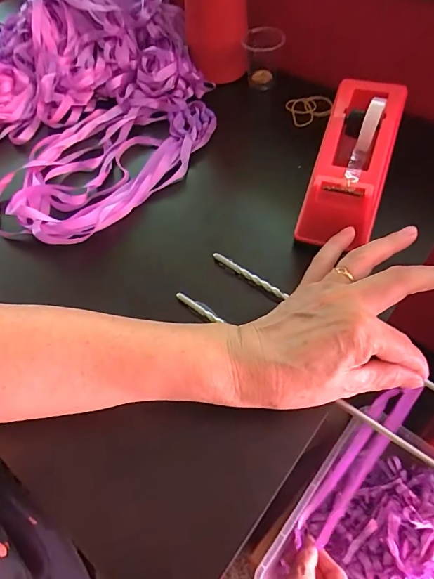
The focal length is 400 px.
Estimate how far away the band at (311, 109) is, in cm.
44.8
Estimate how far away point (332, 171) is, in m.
0.316
